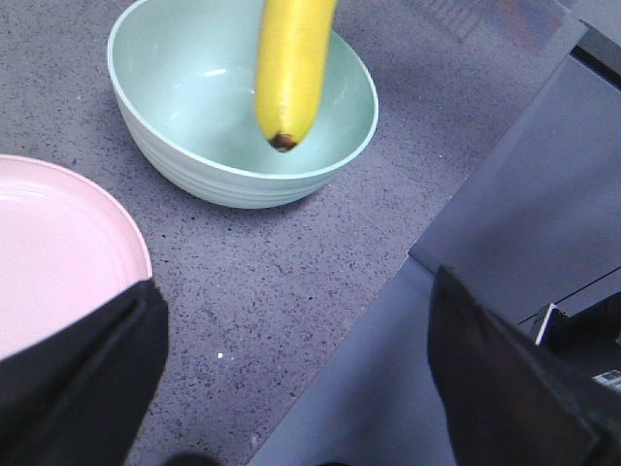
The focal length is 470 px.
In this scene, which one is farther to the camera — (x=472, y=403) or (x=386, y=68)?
(x=386, y=68)

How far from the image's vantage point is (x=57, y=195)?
33.2cm

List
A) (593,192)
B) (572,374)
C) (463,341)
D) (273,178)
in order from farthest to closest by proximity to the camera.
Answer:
1. (593,192)
2. (273,178)
3. (463,341)
4. (572,374)

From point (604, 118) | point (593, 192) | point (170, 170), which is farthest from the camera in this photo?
point (593, 192)

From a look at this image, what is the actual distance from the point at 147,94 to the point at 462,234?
99.0 centimetres

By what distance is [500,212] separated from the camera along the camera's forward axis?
110.7 cm

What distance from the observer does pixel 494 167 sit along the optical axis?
40.83 inches

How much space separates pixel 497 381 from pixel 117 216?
294 millimetres

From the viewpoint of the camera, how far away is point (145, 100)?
37.0cm

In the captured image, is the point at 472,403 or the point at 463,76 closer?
the point at 472,403

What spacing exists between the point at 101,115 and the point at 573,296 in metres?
1.14

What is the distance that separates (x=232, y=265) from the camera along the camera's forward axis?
1.177 ft

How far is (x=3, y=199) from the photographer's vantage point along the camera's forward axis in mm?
324

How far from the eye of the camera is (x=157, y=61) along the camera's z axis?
38.2cm

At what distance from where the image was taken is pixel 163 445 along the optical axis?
0.921ft

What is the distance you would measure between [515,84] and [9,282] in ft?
1.97

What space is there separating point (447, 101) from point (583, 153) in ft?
1.69

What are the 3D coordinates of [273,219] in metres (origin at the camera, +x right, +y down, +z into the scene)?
(-0.032, 0.007, 0.394)

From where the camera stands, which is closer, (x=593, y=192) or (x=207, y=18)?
(x=207, y=18)

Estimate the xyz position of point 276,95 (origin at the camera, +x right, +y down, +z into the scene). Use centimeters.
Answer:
(-2.3, -7.6, 31.1)

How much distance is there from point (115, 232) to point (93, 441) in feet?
0.88

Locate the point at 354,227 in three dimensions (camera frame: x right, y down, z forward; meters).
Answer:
(0.038, 0.014, 0.415)

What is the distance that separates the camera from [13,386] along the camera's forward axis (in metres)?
0.07
